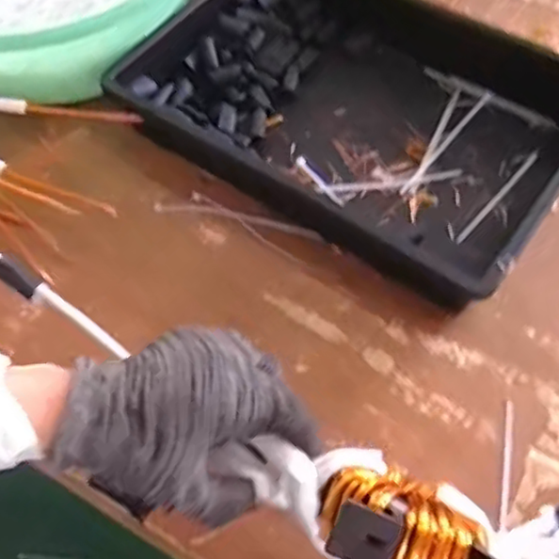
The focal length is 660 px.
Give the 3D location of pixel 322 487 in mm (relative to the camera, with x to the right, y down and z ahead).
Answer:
(22, 109, 348)

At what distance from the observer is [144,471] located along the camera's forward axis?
32.0 cm

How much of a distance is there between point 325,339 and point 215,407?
0.190 m

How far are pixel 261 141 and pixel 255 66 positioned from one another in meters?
0.087

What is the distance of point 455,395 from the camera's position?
47.3cm

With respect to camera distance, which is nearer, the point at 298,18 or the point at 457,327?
the point at 457,327

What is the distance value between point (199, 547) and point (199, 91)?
15.23 inches

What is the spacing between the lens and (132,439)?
0.320 m

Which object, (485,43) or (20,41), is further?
(485,43)

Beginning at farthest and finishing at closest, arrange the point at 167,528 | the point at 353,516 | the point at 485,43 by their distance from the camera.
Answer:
the point at 485,43
the point at 167,528
the point at 353,516

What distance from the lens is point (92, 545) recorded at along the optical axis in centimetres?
110.7

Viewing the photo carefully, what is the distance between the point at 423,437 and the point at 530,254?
0.178 metres

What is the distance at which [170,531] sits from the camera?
427 millimetres

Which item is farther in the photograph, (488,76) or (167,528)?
(488,76)

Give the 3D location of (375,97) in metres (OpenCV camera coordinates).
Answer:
(0.089, -0.169, 0.621)

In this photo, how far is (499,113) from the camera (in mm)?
602

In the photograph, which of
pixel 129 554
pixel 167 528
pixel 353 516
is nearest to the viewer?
pixel 353 516

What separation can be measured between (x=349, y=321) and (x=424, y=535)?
0.214 m

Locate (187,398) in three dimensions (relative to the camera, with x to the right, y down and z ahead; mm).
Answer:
(-44, 58, 320)

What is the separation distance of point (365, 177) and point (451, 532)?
329 mm

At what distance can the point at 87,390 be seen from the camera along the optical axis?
0.323m

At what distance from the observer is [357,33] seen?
652 millimetres

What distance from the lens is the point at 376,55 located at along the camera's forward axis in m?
0.648
